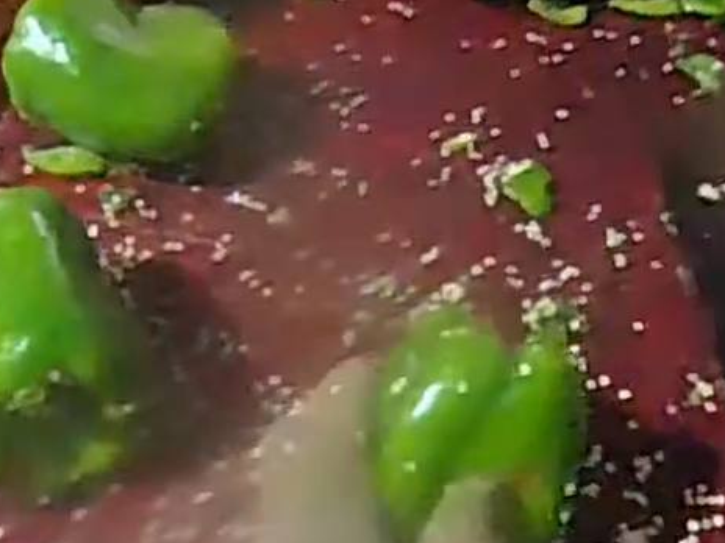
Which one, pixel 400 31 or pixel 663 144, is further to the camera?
pixel 400 31

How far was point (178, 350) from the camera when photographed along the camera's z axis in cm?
53.7

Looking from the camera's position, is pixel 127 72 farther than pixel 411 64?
No

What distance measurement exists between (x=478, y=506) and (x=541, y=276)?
0.181 metres

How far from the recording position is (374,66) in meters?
0.647

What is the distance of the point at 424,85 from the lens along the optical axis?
2.090 feet

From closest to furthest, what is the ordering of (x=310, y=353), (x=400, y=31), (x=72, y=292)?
(x=72, y=292) → (x=310, y=353) → (x=400, y=31)

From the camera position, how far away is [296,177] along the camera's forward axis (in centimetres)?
60.2

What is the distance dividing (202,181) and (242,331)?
0.308ft

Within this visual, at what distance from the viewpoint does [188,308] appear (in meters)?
0.551

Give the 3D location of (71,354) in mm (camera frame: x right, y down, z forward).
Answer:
(-108, 31, 453)

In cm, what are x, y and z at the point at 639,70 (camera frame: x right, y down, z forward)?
(14.4, -10.4, 63.5)

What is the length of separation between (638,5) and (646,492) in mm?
287

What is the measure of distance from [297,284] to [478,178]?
106 millimetres

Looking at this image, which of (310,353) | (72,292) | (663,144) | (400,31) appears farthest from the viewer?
(400,31)

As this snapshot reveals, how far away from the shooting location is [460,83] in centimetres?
63.7

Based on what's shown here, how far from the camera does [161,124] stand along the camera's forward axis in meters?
0.589

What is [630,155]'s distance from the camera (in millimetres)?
599

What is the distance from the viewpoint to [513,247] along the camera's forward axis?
0.570 metres

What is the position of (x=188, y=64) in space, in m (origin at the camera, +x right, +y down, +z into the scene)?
(-0.083, -0.098, 0.585)

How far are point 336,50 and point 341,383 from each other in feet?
0.897

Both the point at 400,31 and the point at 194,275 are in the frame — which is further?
the point at 400,31

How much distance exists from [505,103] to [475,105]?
0.015 meters
